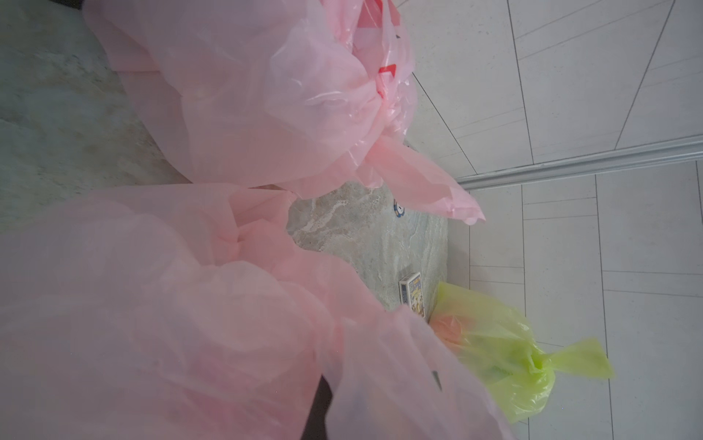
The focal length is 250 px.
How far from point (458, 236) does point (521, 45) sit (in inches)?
18.32

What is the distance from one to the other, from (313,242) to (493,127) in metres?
0.408

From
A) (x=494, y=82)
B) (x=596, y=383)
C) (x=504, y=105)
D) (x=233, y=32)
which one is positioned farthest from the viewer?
(x=596, y=383)

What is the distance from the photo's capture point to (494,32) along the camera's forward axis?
0.289m

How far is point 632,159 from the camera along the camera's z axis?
1.603 feet

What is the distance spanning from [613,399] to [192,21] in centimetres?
80.1

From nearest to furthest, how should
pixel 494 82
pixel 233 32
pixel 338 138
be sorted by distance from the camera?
pixel 233 32 < pixel 338 138 < pixel 494 82

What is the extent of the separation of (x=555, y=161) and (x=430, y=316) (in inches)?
16.97

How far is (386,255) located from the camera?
0.408m

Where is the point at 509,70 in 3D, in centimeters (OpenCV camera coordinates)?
(23.1, -20.4, 33.7)

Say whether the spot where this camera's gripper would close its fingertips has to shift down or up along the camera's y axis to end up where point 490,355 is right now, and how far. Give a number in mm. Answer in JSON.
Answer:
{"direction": "down", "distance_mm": 169}

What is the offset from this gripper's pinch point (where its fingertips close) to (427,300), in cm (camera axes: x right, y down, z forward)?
(18.5, 9.5, 43.7)

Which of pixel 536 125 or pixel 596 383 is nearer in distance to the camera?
pixel 536 125

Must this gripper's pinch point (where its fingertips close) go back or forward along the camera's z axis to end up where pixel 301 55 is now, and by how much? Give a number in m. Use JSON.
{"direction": "forward", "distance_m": 0.032}

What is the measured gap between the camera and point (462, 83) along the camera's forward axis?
36.4 centimetres

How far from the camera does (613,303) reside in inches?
19.28

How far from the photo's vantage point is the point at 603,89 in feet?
1.157

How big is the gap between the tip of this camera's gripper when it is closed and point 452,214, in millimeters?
117

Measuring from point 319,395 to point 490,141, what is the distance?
1.857ft

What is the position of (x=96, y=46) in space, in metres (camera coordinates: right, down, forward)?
(-0.152, -0.106, 0.152)

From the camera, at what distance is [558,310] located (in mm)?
540

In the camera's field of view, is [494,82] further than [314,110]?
Yes

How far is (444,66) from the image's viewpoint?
0.338 meters

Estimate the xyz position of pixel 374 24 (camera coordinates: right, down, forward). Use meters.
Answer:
(0.022, -0.131, 0.168)

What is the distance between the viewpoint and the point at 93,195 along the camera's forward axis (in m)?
0.147

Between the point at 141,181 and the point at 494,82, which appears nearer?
the point at 141,181

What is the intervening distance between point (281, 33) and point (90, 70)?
0.126 meters
